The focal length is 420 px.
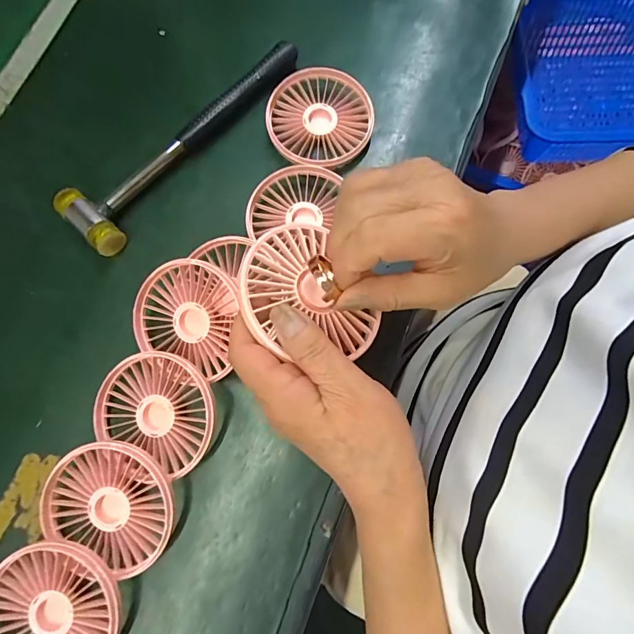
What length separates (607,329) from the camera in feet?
0.650

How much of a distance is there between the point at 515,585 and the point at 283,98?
1.199 ft

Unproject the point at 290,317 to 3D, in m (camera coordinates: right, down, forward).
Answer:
(-0.014, 0.000, 0.216)

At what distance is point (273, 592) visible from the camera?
27.7 cm

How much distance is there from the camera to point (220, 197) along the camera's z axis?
342 mm

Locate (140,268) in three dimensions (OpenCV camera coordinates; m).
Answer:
(-0.142, -0.039, 0.337)

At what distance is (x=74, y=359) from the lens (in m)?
0.324

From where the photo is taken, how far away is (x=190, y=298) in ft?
0.985

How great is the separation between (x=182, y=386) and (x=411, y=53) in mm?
348

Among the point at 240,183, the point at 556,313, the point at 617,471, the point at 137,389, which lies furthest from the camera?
the point at 240,183

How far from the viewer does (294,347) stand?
0.211 m

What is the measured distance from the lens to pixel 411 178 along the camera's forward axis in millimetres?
212

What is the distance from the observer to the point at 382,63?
0.376 metres

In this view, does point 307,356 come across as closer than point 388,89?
Yes

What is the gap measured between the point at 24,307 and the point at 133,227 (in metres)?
0.105

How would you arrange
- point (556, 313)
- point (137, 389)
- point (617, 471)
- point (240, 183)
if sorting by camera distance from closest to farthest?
point (617, 471)
point (556, 313)
point (137, 389)
point (240, 183)

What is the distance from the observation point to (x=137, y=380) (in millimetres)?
303

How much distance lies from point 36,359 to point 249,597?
0.235m

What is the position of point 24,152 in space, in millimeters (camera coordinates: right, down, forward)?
(-258, -145, 369)

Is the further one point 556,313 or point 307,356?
point 556,313

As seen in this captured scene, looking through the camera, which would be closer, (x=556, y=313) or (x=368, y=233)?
(x=368, y=233)

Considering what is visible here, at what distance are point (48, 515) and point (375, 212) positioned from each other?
0.290 metres

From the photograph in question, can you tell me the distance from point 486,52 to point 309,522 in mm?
412
